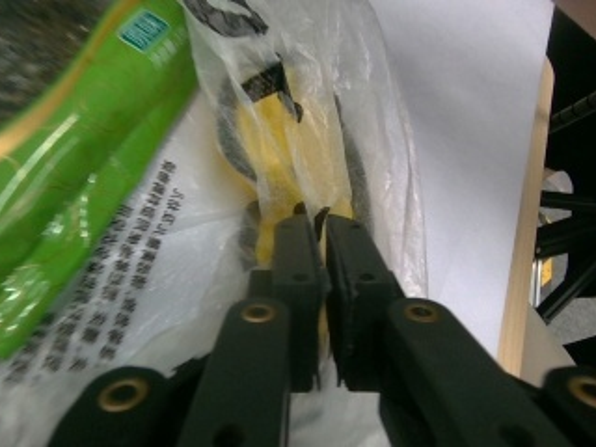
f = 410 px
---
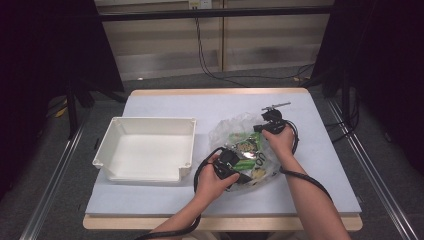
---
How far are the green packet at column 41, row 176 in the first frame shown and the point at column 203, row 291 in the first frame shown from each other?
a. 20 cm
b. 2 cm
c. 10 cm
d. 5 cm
d. 5 cm
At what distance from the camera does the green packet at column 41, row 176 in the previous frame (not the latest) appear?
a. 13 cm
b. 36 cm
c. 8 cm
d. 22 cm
c. 8 cm
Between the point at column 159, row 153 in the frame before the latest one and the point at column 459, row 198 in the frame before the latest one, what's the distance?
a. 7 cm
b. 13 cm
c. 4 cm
b. 13 cm
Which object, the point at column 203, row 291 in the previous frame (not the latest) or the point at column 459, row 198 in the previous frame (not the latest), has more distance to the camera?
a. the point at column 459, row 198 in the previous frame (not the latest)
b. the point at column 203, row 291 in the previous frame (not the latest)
a. the point at column 459, row 198 in the previous frame (not the latest)
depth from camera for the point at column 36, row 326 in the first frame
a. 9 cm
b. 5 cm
a. 9 cm
